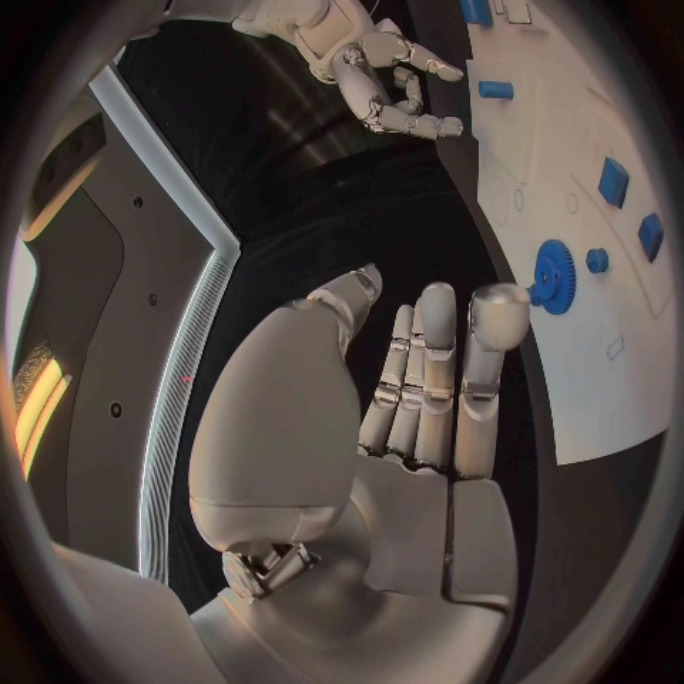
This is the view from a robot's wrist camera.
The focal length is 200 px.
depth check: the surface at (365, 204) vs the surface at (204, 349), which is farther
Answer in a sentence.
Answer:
The surface at (204, 349) sits farther back.
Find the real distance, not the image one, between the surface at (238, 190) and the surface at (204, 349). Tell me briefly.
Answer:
Close to 1.10 m.
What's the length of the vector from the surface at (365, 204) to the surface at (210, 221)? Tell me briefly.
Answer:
About 1.40 m.
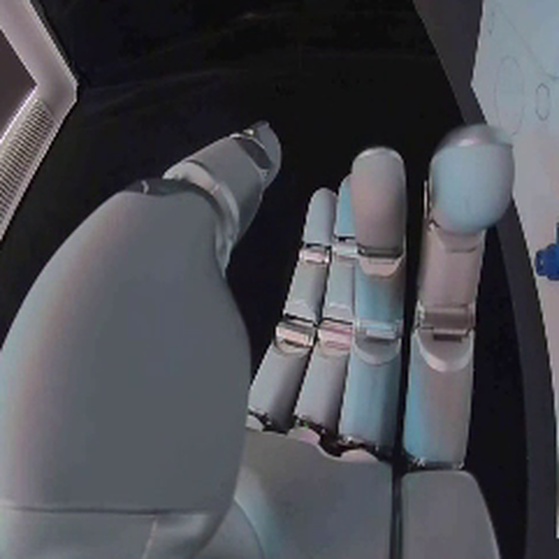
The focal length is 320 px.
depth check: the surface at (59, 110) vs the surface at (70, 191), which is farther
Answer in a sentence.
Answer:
The surface at (59, 110) sits farther back.
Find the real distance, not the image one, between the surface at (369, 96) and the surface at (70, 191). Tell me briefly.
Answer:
Close to 1.13 m.
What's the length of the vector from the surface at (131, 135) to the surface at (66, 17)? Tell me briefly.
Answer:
About 0.90 m.
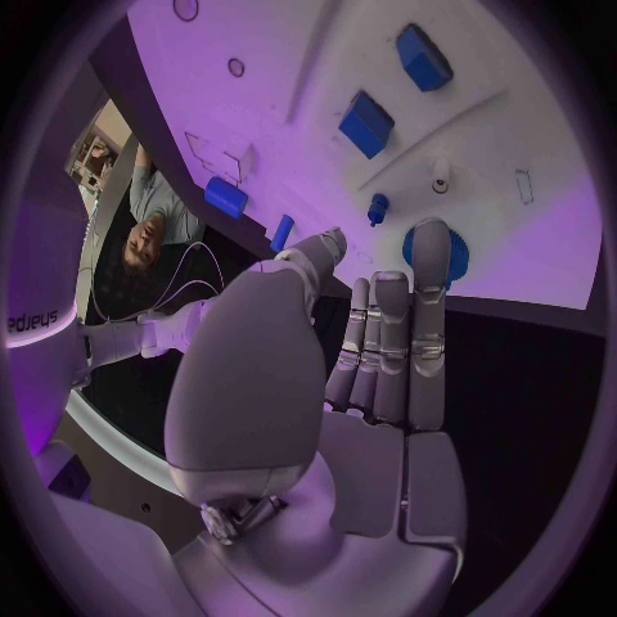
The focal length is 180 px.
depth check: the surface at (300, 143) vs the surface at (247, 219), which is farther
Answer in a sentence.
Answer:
The surface at (247, 219) sits farther back.
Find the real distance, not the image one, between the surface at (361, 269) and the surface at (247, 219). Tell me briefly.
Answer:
Close to 0.26 m.
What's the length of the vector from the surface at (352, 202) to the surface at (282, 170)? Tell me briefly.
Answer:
About 0.07 m.
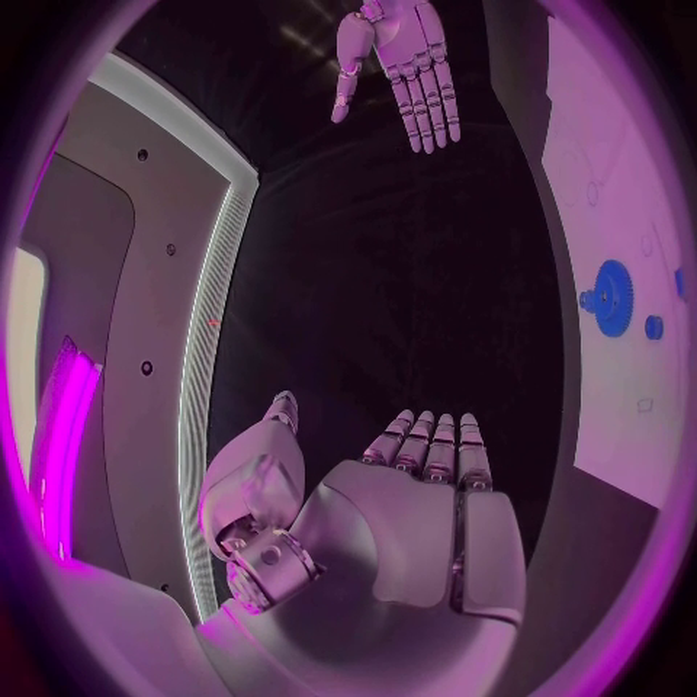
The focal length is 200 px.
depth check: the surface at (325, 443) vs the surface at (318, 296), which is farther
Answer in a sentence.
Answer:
The surface at (318, 296) sits farther back.
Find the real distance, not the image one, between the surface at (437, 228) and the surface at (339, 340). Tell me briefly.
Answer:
Close to 0.48 m.
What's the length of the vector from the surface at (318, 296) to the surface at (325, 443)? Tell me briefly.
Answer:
About 0.46 m.
